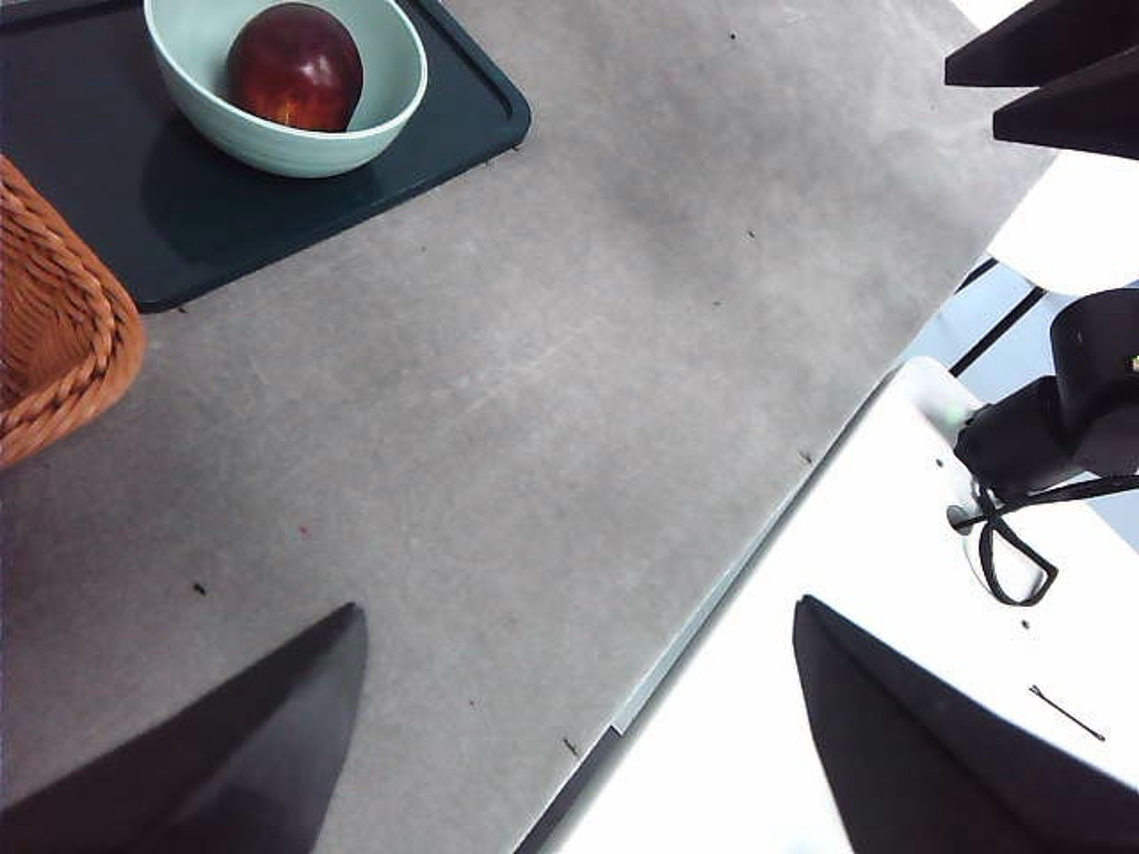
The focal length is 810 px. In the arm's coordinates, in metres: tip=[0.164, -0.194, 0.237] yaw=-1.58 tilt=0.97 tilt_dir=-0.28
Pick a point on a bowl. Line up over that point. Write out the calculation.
Bowl: at (381, 98)
Where the gripper would land: (366, 809)
Offset right in the picture ≈ -0.044 m
Offset up in the picture ≈ 0.316 m
Picture right, in the arm's axes = (cos(yaw), sin(yaw)) = (cos(-1.58), sin(-1.58)) = (-0.009, -1.000)
Picture up, in the arm's axes = (-sin(yaw), cos(yaw)) = (1.000, -0.009)
Move = offset right × picture right + offset up × picture up = -0.044 × (-0.009, -1.000) + 0.316 × (1.000, -0.009) = (0.316, 0.041) m
Target = tip + move = (0.164, -0.194) + (0.316, 0.041) = (0.480, -0.153) m
Length of the move = √(0.316² + 0.041²) = 0.319 m
Lined up already (within 0.02 m)? 0.319 ≥ 0.02, so no
